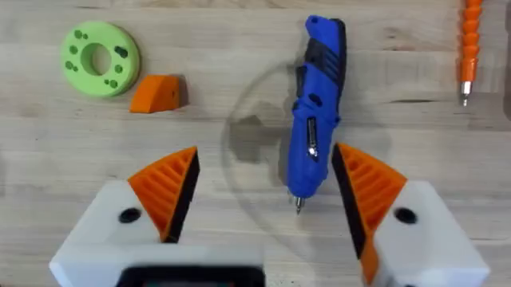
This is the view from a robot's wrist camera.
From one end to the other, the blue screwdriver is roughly 7.8 inches.
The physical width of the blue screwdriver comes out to 2.1 inches.
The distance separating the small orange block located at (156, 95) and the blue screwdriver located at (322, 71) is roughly 6.9 inches.
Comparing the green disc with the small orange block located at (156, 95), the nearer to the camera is the small orange block.
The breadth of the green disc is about 3.6 inches.
